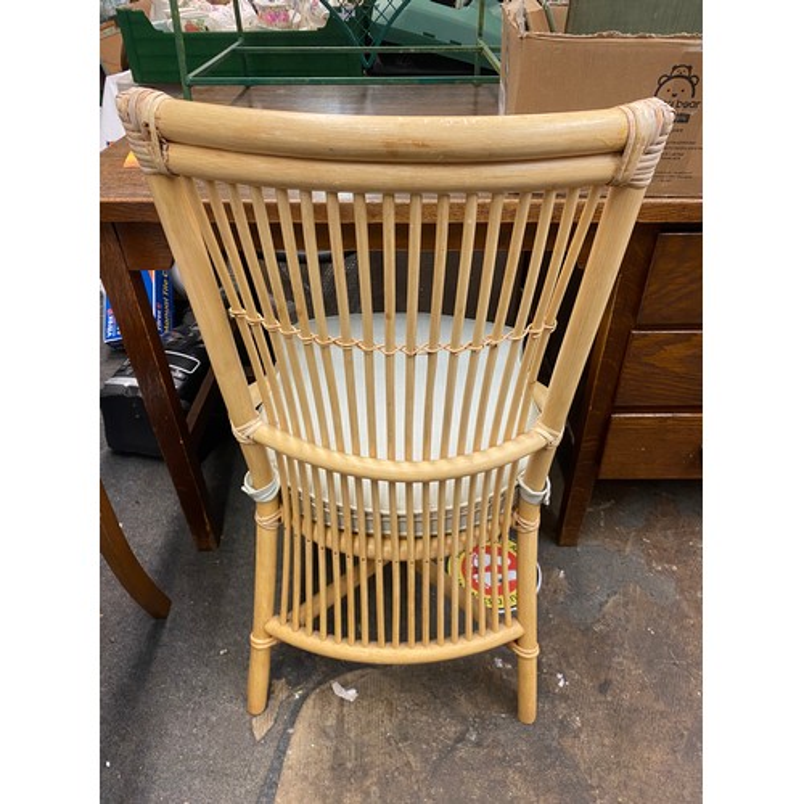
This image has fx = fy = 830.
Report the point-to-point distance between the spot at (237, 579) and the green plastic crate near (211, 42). 117 cm
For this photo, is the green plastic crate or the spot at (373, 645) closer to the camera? the spot at (373, 645)
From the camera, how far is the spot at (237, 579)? 178 cm
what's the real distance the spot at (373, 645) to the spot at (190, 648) 43 cm
